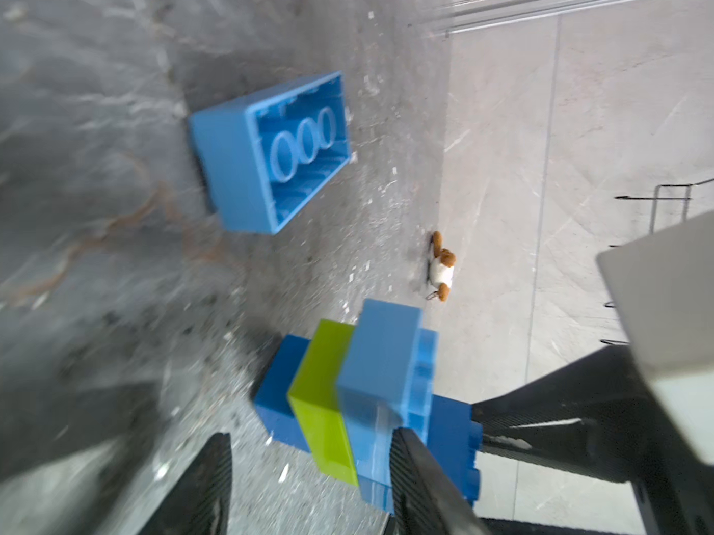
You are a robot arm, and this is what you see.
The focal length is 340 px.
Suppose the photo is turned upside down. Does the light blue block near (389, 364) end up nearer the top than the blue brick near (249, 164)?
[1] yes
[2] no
1
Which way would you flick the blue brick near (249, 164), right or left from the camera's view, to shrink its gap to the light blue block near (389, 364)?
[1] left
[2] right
2
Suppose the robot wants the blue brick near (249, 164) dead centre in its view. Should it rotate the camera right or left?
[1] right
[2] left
2
